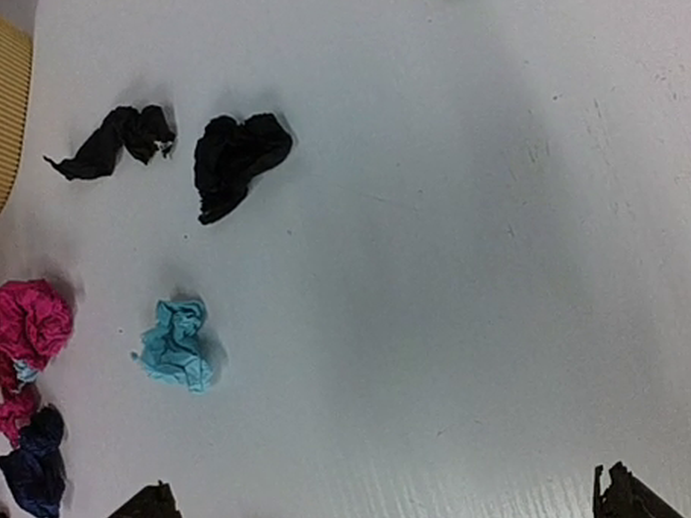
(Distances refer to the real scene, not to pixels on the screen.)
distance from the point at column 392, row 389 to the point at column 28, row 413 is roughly 26.0 centimeters
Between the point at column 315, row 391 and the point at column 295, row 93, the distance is 15.9 centimeters.
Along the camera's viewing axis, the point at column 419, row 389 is 23.2 centimeters out.
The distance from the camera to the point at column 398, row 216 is 24.7 centimeters.
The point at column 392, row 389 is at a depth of 23.6 centimeters.
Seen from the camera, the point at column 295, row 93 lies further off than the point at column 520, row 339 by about 5.9 centimeters.
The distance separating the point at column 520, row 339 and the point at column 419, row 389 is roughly 5.1 centimeters.
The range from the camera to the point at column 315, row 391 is 24.9 centimeters.
